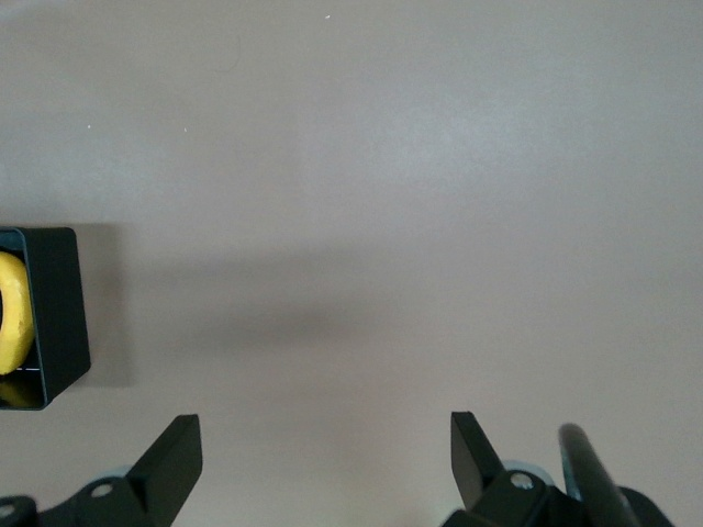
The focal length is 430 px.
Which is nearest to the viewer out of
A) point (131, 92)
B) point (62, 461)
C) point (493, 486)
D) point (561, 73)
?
point (493, 486)

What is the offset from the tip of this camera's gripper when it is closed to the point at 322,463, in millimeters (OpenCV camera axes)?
(-38, 246, 488)

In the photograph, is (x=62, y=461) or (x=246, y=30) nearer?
(x=246, y=30)

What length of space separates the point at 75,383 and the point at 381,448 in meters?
0.484

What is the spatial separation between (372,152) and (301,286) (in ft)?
0.690

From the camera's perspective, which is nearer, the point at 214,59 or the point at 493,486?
the point at 493,486

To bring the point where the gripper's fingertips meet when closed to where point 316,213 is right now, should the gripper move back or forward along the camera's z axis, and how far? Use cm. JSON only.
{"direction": "forward", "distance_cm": 42.4}

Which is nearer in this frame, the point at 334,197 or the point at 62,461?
the point at 334,197

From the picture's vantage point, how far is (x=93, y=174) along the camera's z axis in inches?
23.61

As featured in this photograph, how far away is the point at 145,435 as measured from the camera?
66.3cm

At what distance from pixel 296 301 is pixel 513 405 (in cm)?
35.0

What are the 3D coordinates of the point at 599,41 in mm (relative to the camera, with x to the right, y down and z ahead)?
(307, -281, 528)

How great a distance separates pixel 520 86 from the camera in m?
0.543

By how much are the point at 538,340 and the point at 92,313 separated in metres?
0.655

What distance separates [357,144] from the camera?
569 mm

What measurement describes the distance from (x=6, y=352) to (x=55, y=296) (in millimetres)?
99

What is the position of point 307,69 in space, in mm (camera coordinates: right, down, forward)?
(-62, -258, 557)

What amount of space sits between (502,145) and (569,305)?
23.9 cm

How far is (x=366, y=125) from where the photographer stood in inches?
22.22

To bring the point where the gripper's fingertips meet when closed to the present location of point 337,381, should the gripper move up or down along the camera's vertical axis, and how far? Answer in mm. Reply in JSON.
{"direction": "down", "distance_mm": 112}

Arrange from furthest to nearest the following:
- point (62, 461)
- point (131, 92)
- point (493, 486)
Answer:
point (62, 461) → point (131, 92) → point (493, 486)

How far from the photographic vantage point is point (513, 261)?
0.581 meters

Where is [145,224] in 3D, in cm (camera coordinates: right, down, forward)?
(-30.0, -5.8, 60.7)

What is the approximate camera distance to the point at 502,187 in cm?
56.6

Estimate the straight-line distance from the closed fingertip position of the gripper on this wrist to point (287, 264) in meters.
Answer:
0.451

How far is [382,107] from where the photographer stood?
1.834ft

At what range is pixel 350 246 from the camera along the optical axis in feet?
1.944
